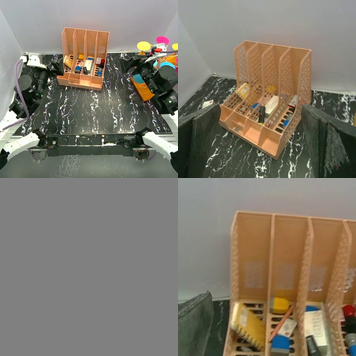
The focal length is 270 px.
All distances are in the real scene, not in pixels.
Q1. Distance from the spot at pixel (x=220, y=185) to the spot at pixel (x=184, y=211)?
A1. 10.4 centimeters

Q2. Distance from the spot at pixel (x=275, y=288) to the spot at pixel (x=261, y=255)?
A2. 11.7 centimeters

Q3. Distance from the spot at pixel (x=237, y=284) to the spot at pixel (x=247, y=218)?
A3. 17.3 centimeters

